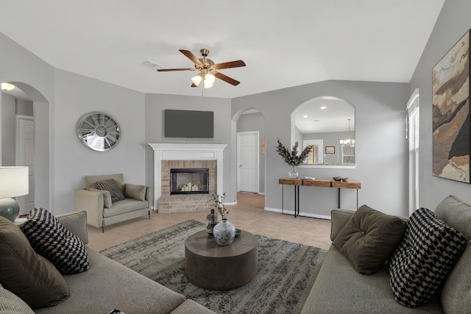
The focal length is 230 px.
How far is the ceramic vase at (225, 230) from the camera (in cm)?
218.8
